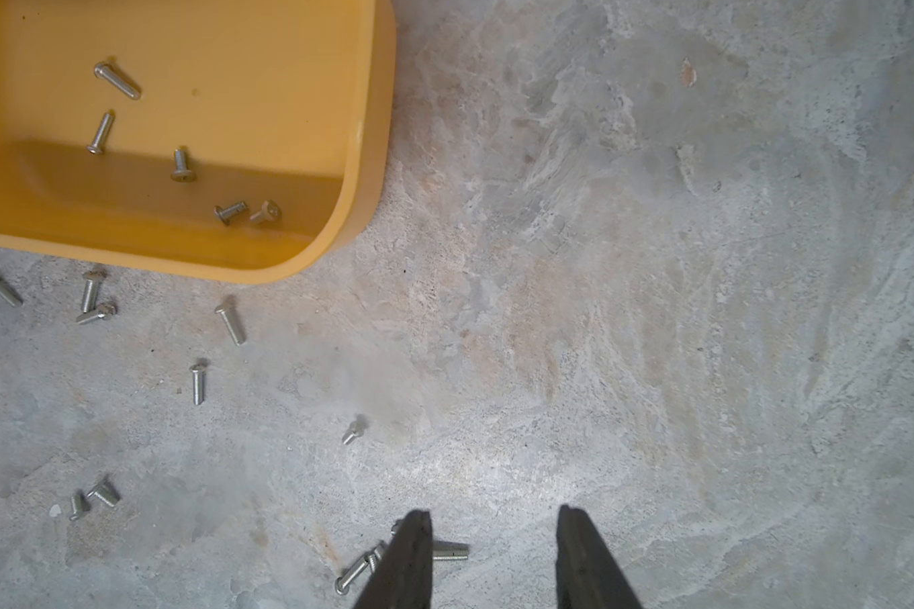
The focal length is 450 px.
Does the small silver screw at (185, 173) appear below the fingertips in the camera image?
No

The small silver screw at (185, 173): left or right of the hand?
Left

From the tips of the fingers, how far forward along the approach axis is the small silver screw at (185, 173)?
7.4 inches

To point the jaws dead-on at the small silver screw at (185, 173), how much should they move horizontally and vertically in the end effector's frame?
6.9 inches to the left; 0.8 inches up

